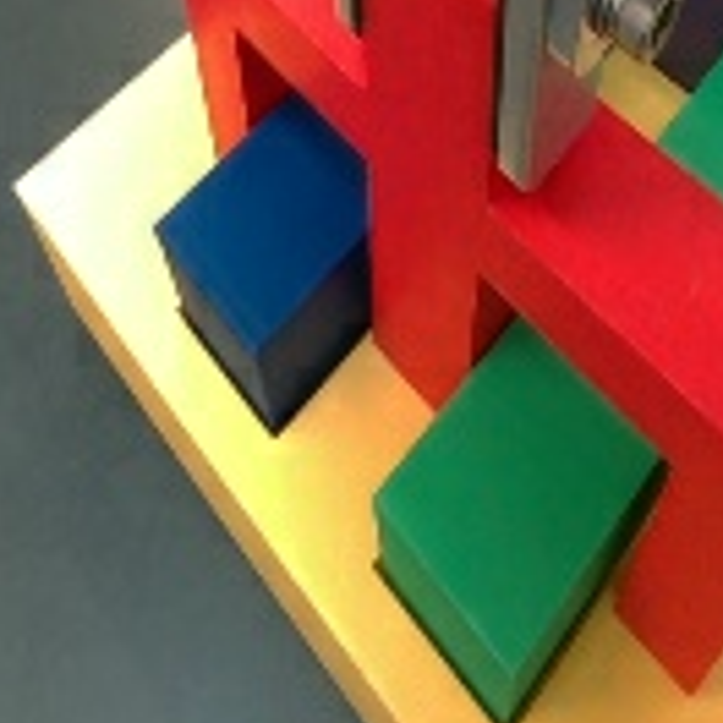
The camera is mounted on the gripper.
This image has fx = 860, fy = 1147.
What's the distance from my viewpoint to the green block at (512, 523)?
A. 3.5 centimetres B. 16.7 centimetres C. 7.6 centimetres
B.
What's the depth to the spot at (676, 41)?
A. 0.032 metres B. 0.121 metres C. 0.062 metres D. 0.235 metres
D.
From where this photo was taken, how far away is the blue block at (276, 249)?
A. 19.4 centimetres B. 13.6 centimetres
A.
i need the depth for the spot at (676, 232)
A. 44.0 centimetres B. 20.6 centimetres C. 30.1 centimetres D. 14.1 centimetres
D.
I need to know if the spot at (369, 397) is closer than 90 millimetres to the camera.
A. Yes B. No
B.
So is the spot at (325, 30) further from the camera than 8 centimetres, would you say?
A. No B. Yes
B.
